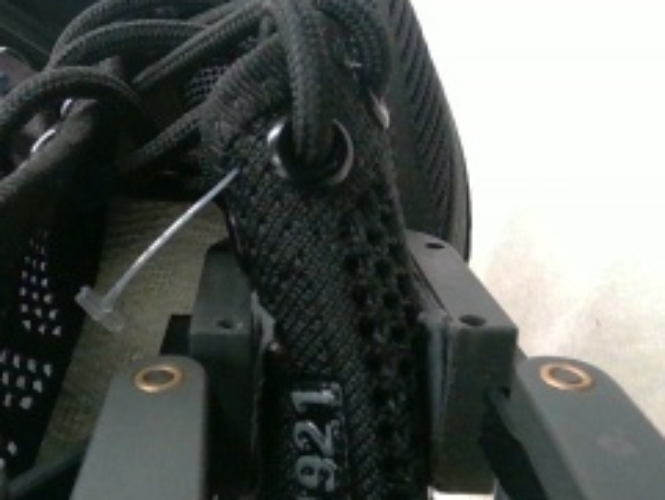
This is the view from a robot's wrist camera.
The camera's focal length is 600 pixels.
The z-distance from the camera to the point at <619, 241> is 41 centimetres.
Weighing the point at <56, 17> against the point at <296, 280> for camera distance, the nearer is the point at <296, 280>.
The point at <269, 225> lies at roughly 8 centimetres from the camera.
From the lens, the point at <412, 498> is about 8 centimetres away.
From the viewpoint of this photo, the point at <329, 352> is 8 centimetres away.
From the lens, the point at <613, 280> is about 40 centimetres away.
